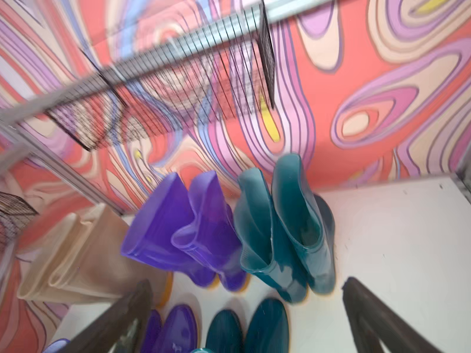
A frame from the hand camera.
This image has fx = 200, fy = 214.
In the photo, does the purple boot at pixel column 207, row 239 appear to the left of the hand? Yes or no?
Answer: yes
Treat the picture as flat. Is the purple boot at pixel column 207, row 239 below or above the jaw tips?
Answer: above
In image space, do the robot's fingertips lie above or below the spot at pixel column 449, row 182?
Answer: below
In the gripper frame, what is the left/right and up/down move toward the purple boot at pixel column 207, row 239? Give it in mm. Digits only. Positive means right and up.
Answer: -72, -146
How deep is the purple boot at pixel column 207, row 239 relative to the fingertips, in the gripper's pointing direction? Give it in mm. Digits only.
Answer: 187
